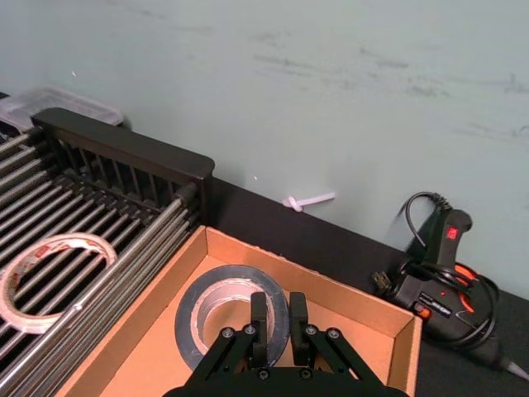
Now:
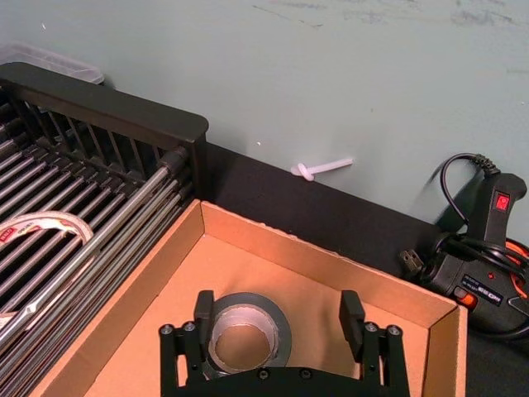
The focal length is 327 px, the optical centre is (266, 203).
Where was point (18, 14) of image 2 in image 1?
[54, 64]
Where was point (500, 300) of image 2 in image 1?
[450, 313]
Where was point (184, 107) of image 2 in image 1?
[192, 145]
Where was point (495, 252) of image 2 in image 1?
[446, 274]
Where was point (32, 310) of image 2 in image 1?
[78, 308]
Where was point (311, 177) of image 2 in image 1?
[299, 208]
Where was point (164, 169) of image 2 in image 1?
[178, 200]
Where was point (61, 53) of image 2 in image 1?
[87, 96]
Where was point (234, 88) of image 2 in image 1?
[236, 132]
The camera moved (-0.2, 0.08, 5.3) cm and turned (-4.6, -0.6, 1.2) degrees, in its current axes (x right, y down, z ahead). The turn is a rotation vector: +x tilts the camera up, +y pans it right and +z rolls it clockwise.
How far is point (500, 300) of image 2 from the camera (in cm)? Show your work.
In image 1: (450, 313)
Lens distortion: small
Corrected for the turn = (450, 313) rotated by (4.6, 0.6, -1.2) degrees = (452, 281)
Disparity in x = 452 − 500 = -48 px
Pixels from centre = 452 − 266 = 186 px
Depth = (focal length × move right − pixels from centre × move ahead) ÷ disparity = (327 × (-0.2) − 186 × 5.3) ÷ (-48) = (-65.4 − 985.8) ÷ (-48) = -1051.2 ÷ (-48) = 21.9 cm
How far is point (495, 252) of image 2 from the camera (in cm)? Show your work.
In image 1: (446, 274)
Lens distortion: small
Corrected for the turn = (446, 274) rotated by (4.6, 0.6, -1.2) degrees = (449, 243)
Disparity in x = 449 − 495 = -46 px
Pixels from centre = 449 − 266 = 183 px
Depth = (focal length × move right − pixels from centre × move ahead) ÷ disparity = (327 × (-0.2) − 183 × 5.3) ÷ (-46) = (-65.4 − 969.9) ÷ (-46) = -1035.3 ÷ (-46) = 22.5 cm
